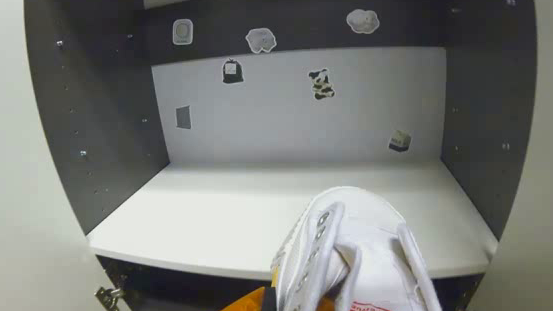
Q1. Guess how far point x=420, y=231 is from the lens. A rough figure will do.
A1. 0.33 meters

Q2. Work out how far point x=330, y=59 is from the camera's viewpoint. A rough figure will do.
A2. 0.48 meters

Q3. Can you estimate how far point x=528, y=7 is from point x=3, y=152? A rough figure will do.
A3. 0.50 meters

